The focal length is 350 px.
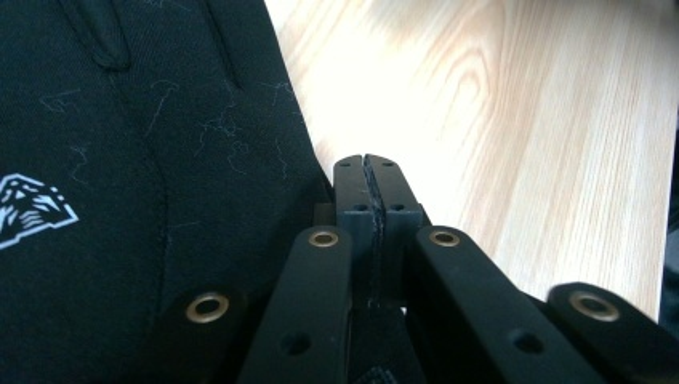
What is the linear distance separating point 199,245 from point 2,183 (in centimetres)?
4.5

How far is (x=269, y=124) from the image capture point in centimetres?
10.2

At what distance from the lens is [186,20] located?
0.103 metres

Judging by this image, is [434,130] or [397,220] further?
[434,130]

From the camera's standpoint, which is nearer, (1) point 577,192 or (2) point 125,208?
(2) point 125,208

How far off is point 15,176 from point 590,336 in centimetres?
12.0

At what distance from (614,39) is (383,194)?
7.60 inches

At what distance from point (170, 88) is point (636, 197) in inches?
7.87

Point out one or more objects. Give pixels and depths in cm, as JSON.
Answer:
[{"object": "black glove", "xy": [136, 184], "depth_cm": 8.8}]

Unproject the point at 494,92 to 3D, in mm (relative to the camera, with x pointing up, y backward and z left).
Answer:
(45, -154, -69)

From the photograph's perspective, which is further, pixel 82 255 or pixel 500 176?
pixel 500 176

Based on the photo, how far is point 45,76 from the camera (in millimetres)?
88

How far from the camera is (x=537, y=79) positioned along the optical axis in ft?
0.540

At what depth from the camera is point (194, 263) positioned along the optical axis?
8.8 centimetres

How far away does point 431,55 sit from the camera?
0.490 ft

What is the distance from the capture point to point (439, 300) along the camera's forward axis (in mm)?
64

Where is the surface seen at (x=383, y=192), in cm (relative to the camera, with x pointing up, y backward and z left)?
(0.0, -9.0, -1.1)

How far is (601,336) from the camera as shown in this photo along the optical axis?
52mm
